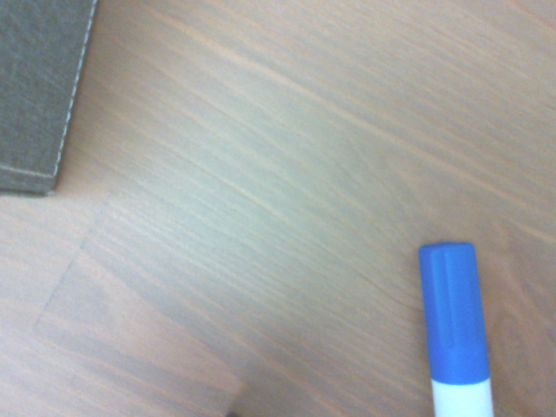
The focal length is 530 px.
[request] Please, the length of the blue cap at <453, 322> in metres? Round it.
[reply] 0.04
